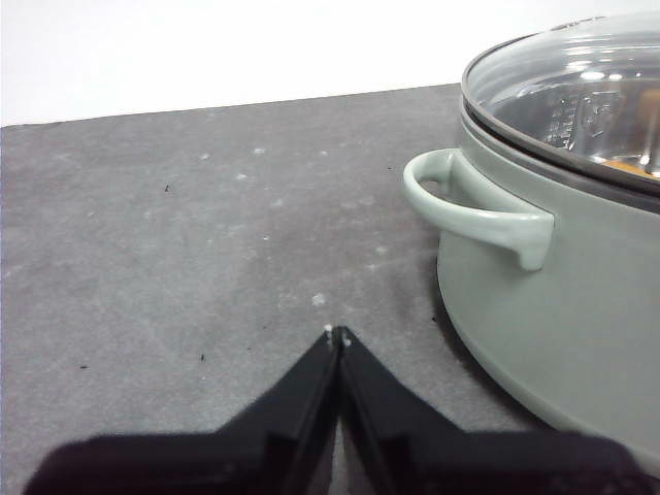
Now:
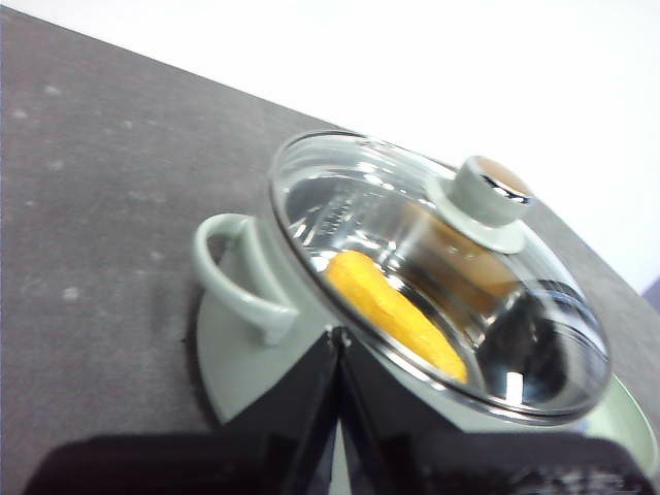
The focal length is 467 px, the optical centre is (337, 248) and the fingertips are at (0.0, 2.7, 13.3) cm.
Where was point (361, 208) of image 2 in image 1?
[590, 118]
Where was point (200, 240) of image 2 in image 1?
[409, 175]
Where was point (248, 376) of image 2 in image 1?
[518, 320]
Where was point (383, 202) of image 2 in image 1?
[615, 99]
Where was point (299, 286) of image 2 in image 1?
[544, 183]
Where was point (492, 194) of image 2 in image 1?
out of view
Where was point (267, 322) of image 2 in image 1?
[517, 237]
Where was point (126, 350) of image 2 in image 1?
[381, 337]
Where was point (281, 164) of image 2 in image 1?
[471, 90]
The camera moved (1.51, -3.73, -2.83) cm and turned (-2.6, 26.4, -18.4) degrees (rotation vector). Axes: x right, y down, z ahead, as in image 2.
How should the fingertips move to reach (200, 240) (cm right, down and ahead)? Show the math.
Same point in image 1: (409, 175)
Lens distortion: small
Without the rotation = (409, 175) rotated by (2.6, -26.4, 18.4) degrees = (216, 143)
Shift in y = 143 - 240 = -97 px
Pixels from centre = 143 - 248 = -105 px
Depth = (focal length * move down - pixels from centre * move ahead) / shift = (467 * (-3.73) - (-105) * (-2.83)) / (-97) = (-1741.91 - 297.15) / (-97) = -2039.06 / (-97) = 21.0 cm
Right of the camera = (x - centre x) * depth / focal length = (200 - 337) * 21.0 / 467 = -6.2 cm
Down from the camera = (y - centre y) * depth / focal length = (240 - 248) * 21.0 / 467 = -0.4 cm
Offset = (right, down, depth) - fingertips = (-6.2, -0.4, 21.0) - (0.0, 2.7, 13.3) = (-6.2, -3.1, 7.7) cm
Is that point where the fingertips would close? no
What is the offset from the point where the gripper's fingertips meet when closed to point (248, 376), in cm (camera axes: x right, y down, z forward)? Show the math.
Same point in image 1: (518, 320)
Lens distortion: small
Without the rotation = (518, 320) rotated by (2.6, -26.4, 18.4) degrees = (271, 312)
Shift in y = 312 - 376 = -64 px
Pixels from centre = 312 - 248 = 64 px
Depth = (focal length * move down - pixels from centre * move ahead) / shift = (467 * (-3.73) - 64 * (-2.83)) / (-64) = (-1741.91 - (-181.12)) / (-64) = -1560.79 / (-64) = 24.4 cm
Right of the camera = (x - centre x) * depth / focal length = (248 - 337) * 24.4 / 467 = -4.7 cm
Down from the camera = (y - centre y) * depth / focal length = (376 - 248) * 24.4 / 467 = 6.7 cm
Offset = (right, down, depth) - fingertips = (-4.7, 6.7, 24.4) - (0.0, 2.7, 13.3) = (-4.7, 4.0, 11.1) cm
Is that point where the fingertips would close? no
